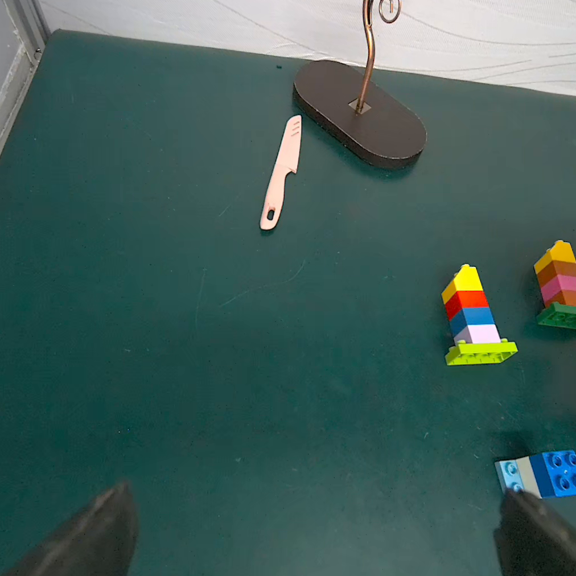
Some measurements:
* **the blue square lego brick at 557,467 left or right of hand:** right
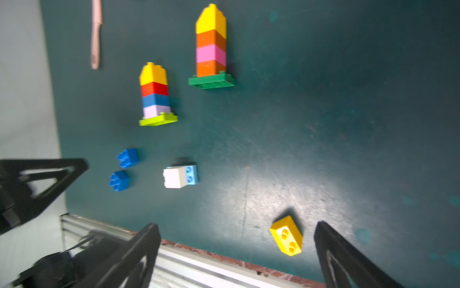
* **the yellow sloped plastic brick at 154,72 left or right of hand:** left
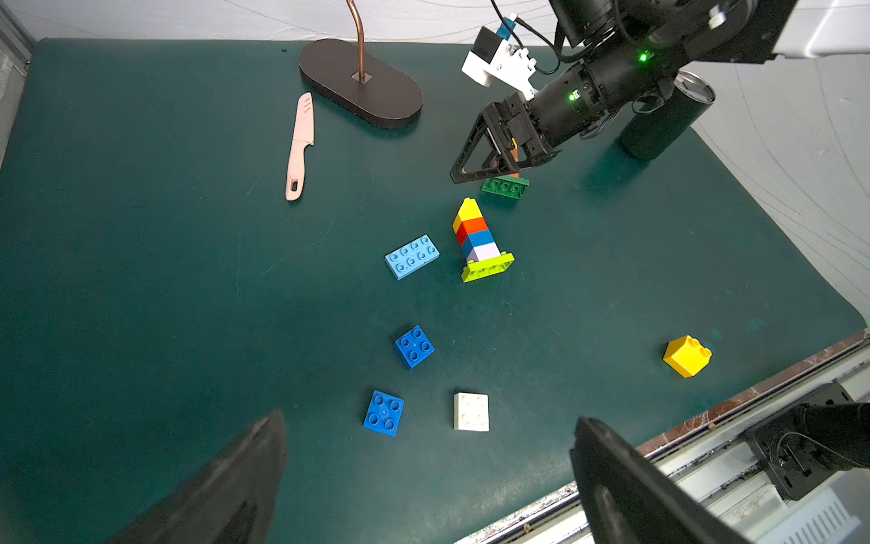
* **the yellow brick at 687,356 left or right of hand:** right
